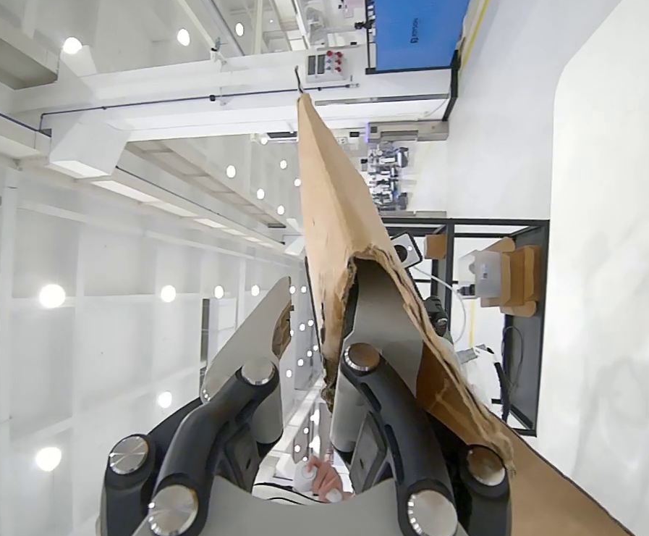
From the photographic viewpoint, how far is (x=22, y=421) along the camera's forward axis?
2.703 m

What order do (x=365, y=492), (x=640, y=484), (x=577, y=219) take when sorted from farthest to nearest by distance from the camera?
(x=577, y=219) > (x=640, y=484) > (x=365, y=492)

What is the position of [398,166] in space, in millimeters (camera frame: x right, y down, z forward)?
(1064, -1546, 5390)

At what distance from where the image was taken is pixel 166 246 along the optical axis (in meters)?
4.227

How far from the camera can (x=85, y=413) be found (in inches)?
127.77

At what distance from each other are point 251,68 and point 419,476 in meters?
3.569

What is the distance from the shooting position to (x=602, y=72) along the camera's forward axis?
1.293ft

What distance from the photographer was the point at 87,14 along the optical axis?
2.957 m

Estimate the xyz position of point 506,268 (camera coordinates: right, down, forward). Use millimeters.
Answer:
(697, 6, 1353)

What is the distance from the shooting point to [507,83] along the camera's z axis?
99.56 inches

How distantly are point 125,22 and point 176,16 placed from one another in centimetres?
77.1

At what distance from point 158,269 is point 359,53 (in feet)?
11.918

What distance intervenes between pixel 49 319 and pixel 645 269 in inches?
151.43

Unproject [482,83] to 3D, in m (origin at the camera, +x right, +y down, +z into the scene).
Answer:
(1.436, -1.699, 3.167)

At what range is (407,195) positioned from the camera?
548.0 centimetres

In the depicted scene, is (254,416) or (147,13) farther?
(147,13)

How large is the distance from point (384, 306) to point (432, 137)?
521.7 cm

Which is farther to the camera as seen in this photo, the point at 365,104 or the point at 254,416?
the point at 365,104

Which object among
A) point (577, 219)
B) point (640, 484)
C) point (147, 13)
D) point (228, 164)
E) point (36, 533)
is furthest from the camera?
point (228, 164)

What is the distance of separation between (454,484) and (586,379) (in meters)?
0.452

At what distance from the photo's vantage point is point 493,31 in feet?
9.492

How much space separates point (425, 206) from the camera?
16.591 ft
